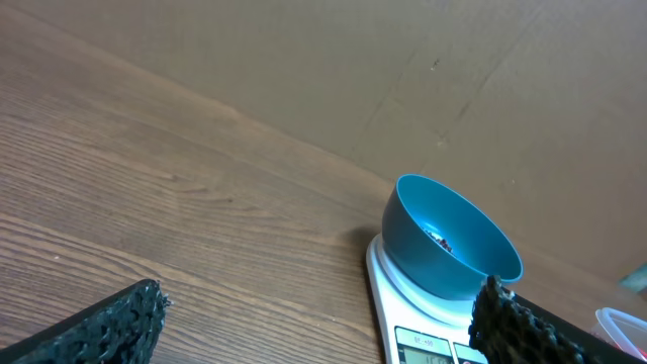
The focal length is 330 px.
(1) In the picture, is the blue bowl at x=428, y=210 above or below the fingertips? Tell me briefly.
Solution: In the picture, the blue bowl at x=428, y=210 is above the fingertips.
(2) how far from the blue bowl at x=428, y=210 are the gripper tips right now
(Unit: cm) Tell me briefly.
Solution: About 39 centimeters straight-line.
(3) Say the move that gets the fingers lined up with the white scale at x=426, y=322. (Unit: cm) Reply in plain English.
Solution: Needs 11 centimeters right and 21 centimeters down to point at the white scale at x=426, y=322.
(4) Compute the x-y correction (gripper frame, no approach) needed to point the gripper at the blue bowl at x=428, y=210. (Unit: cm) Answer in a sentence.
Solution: The sideways and vertical offset from the gripper's axis to the blue bowl at x=428, y=210 is 14 centimeters right and 16 centimeters down.
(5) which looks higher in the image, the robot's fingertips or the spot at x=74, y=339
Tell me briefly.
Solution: In the image, the robot's fingertips appear higher than the spot at x=74, y=339.
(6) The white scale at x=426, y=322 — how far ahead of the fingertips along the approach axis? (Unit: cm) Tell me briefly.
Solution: 17 centimeters or so.
